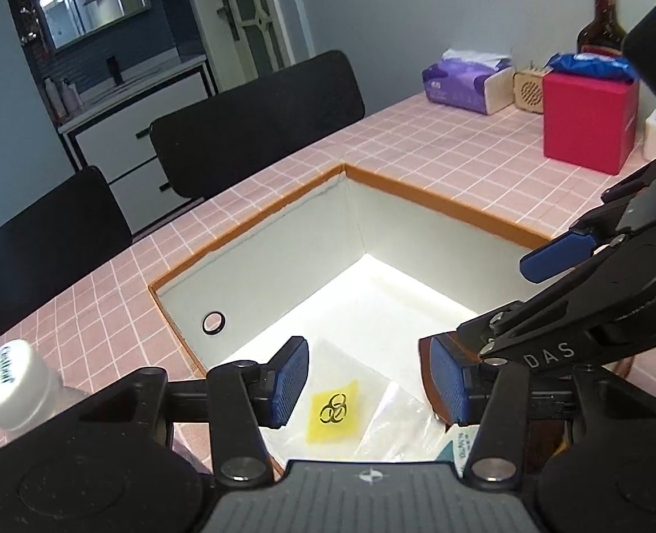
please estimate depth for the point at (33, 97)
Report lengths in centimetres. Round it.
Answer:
139 cm.
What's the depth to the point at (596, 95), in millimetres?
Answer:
423 mm.
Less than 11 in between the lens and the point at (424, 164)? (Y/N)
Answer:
N.
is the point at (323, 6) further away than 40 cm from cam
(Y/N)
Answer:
Y.
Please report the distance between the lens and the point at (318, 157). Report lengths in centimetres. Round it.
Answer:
70 cm.
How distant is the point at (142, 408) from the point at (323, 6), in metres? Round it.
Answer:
1.19 m.
